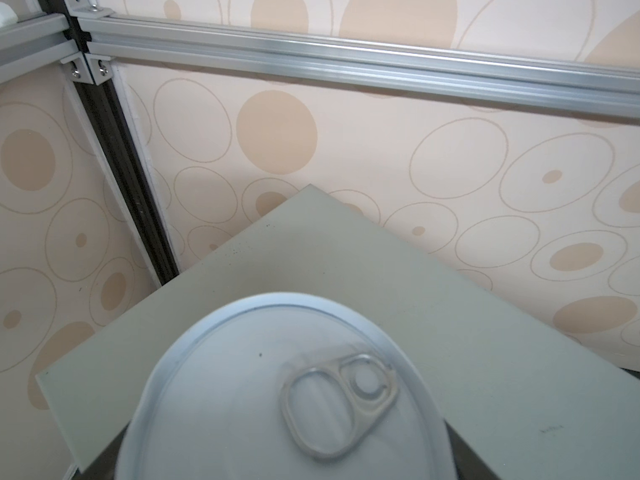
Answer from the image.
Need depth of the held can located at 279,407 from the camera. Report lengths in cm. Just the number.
6.9
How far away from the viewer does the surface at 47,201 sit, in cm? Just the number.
28.3
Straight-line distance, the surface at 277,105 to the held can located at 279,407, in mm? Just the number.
326
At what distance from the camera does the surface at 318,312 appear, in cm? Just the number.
9.0
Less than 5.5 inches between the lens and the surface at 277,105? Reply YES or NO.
NO
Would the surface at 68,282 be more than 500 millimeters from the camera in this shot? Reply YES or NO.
NO
